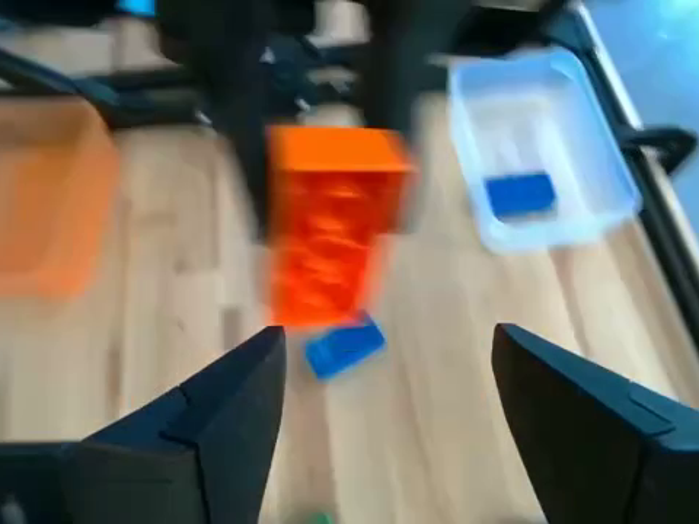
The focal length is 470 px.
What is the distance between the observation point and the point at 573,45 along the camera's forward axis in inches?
20.50

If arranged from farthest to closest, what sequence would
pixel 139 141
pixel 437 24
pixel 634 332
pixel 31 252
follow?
pixel 139 141
pixel 31 252
pixel 634 332
pixel 437 24

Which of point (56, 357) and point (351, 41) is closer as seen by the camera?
point (56, 357)

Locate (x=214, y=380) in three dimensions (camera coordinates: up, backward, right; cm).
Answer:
(-2.0, -7.7, -2.2)

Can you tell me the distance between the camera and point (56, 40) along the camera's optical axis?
0.57 metres

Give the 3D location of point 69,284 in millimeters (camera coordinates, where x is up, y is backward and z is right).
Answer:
(-20, -421, -252)

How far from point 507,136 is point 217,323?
13.59 inches

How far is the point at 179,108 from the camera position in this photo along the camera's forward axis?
0.50 meters

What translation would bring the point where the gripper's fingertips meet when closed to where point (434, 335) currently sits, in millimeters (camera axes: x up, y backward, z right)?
(-45, -303, 64)

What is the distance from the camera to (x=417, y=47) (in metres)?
0.13

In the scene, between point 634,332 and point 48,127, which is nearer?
point 634,332

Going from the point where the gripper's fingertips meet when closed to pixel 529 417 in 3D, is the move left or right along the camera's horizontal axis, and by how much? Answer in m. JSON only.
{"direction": "right", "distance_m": 0.023}

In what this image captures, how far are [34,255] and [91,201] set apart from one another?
0.08 m

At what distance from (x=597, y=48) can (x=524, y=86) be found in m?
0.10

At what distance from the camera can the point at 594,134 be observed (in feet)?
1.59

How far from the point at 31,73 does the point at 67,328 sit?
0.785 feet

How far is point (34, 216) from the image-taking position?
470 millimetres

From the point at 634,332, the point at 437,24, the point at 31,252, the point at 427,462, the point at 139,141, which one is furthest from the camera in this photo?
the point at 139,141

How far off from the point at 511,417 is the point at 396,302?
331 mm

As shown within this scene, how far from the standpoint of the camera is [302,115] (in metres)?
0.51

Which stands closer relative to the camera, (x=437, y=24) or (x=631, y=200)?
(x=437, y=24)

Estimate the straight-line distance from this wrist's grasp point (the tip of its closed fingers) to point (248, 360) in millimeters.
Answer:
37

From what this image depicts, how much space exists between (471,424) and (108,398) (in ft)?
1.00

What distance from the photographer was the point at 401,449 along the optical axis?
14.82 inches

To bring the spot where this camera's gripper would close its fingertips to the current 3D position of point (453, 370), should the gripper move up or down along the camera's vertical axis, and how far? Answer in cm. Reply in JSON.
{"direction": "down", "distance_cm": 7.3}

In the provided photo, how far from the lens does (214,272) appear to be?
44.4 centimetres

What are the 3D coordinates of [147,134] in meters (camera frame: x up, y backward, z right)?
(0.139, -0.513, -0.220)
